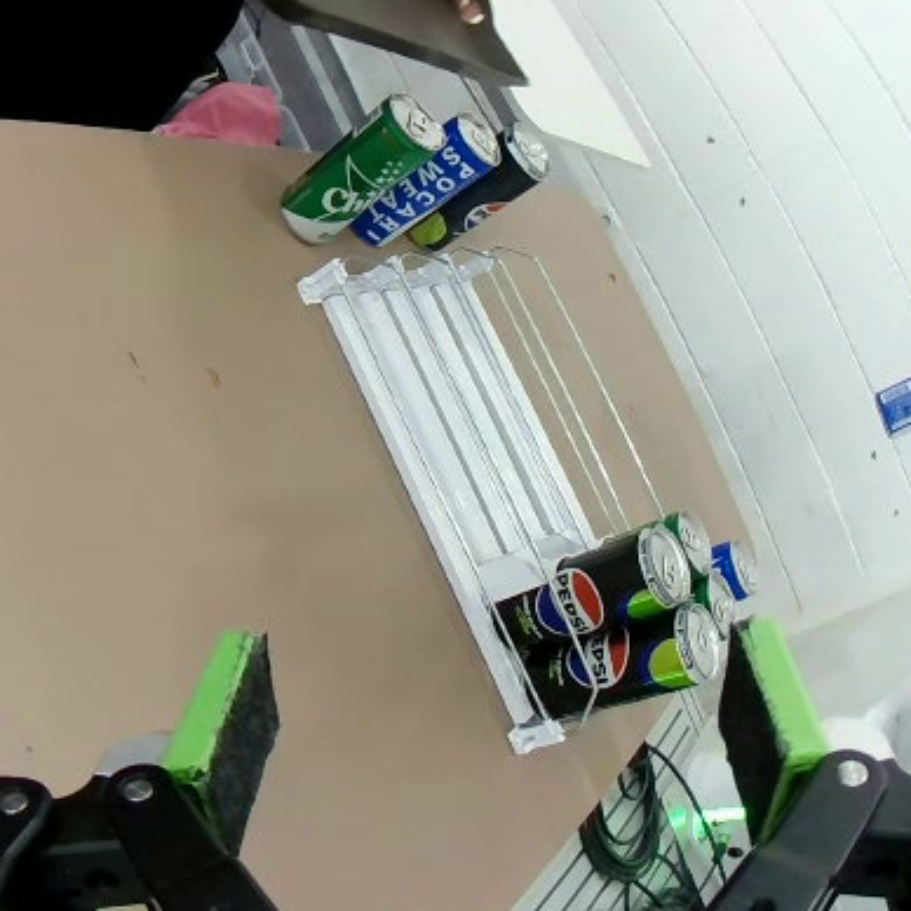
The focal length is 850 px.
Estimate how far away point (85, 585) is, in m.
0.40
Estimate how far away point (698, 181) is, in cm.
189.4
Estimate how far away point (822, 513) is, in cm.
184.1
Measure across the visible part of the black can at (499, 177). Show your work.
Actual size ≈ 14.0 cm
Edges: (429, 248), (539, 139)
Size in pixels = sqrt((539 - 429)^2 + (248 - 139)^2) = 155 px
